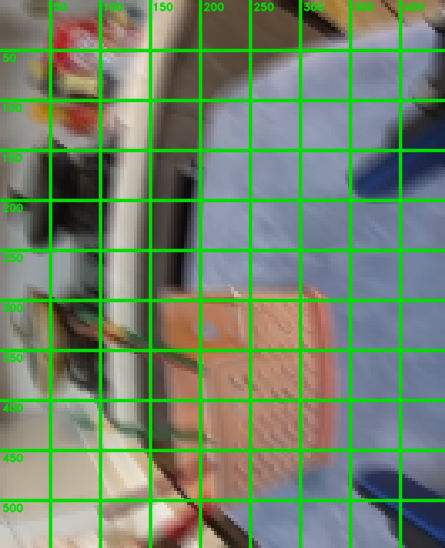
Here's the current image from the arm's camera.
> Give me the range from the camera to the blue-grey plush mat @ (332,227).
Roughly 31.6cm from the viewpoint.
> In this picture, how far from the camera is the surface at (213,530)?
Looks like 46.3cm.
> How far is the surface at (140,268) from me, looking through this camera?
It's 70.2cm away.
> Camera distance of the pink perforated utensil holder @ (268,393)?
It's 25.8cm away.
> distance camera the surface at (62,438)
92.7cm, roughly.
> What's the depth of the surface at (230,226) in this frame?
45.5cm.
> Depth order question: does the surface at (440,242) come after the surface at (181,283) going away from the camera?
No
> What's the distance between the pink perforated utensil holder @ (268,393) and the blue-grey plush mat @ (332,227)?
Straight line: 17.2cm.
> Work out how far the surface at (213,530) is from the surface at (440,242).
That's roughly 57.2cm.
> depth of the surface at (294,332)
Depth: 29.1cm.
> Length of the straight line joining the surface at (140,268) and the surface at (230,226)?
It's about 31.3cm.
